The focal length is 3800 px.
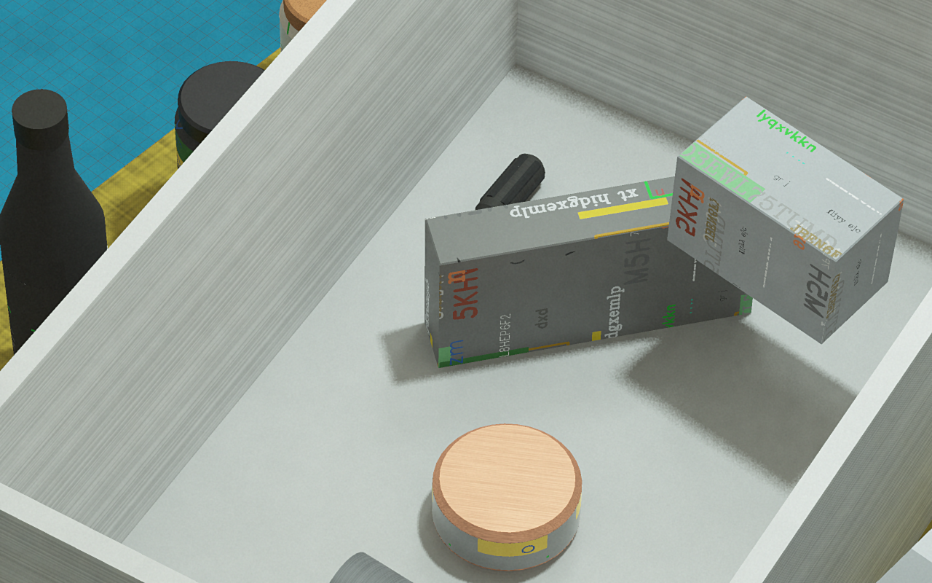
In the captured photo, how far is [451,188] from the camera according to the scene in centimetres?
234.3

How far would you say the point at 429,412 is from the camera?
222.8 cm

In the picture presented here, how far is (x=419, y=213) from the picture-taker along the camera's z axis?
2.329 m

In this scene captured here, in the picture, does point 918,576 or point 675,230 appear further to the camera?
point 675,230

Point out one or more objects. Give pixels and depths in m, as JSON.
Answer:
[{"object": "can", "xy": [506, 497], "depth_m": 2.144}, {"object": "screwdriver", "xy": [515, 183], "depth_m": 2.319}]

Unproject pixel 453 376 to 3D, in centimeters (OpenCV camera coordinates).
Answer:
(-0.8, 5.0, 224.6)

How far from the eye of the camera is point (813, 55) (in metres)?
2.259

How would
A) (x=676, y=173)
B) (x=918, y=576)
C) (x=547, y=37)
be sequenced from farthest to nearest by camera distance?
1. (x=547, y=37)
2. (x=676, y=173)
3. (x=918, y=576)

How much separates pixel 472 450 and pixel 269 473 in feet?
0.400

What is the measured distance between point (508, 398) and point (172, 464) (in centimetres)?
20.4

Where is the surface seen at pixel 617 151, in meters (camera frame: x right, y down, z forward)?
(0.094, -0.087, 2.365)

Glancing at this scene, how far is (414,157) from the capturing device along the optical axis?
232.4 cm

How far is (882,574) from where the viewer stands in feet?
6.979

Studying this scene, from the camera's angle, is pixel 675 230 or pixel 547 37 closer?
pixel 675 230

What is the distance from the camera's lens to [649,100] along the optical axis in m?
2.367

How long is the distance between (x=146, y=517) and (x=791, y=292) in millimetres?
389

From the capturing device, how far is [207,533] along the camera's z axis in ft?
7.115

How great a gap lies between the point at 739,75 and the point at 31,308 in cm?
46.1
